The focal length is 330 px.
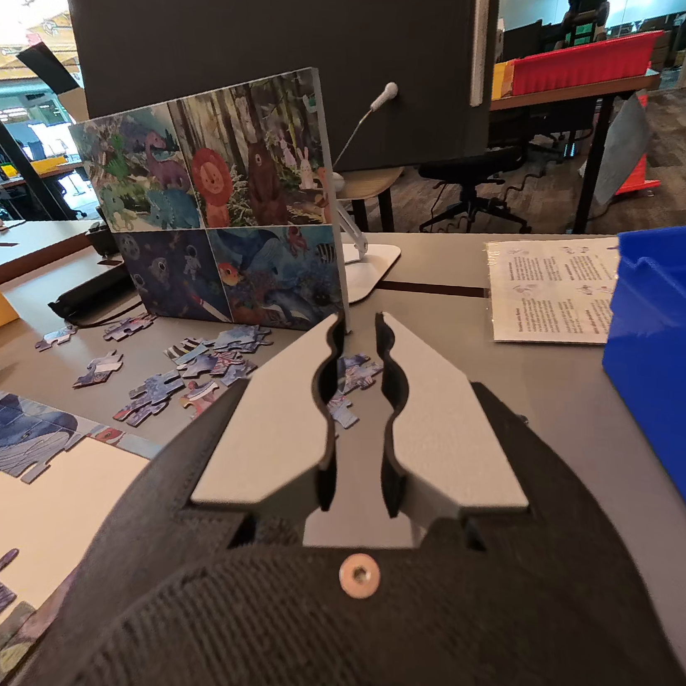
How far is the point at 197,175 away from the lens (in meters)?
0.335

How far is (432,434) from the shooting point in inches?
3.02

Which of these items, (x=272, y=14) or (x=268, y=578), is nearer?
(x=268, y=578)

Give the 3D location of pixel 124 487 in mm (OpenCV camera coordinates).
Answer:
(-158, 105, 254)

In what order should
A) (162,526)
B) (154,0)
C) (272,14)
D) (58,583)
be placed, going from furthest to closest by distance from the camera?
1. (154,0)
2. (272,14)
3. (58,583)
4. (162,526)

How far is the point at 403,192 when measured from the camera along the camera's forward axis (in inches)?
126.63

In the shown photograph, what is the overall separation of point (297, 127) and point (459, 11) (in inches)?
5.55

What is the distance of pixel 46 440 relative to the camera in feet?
1.021

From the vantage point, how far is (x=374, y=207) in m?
3.029

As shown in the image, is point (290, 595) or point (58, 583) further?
point (58, 583)

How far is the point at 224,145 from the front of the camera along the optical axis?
1.007 ft

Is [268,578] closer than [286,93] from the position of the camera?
Yes

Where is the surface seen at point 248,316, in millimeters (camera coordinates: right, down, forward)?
(-107, -32, 399)

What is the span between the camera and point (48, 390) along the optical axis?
0.379 metres

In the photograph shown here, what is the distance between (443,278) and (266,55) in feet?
0.916

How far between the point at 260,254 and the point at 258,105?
0.126 meters

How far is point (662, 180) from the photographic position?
2.285m

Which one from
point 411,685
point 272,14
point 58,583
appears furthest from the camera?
point 272,14

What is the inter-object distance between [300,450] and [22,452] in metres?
0.359

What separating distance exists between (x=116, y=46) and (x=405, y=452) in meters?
0.525

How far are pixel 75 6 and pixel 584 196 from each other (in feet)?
6.047

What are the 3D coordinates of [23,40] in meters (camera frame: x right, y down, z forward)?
(-4.224, -4.023, 4.743)

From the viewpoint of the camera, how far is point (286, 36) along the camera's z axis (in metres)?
0.292
